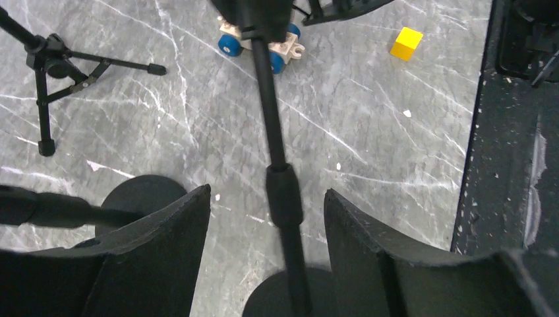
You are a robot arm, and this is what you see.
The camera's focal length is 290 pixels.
1. If the picture were flipped upside down, would the toy car be below the black joint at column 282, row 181?
Yes
2. Which of the black joint or the toy car has the larger y coordinate if y increases upward in the image?
The toy car
3. By the rule that equal-sized things look smaller with distance, which of two equal-sized objects at these positions would seem smallest, the black joint or the toy car?
The toy car
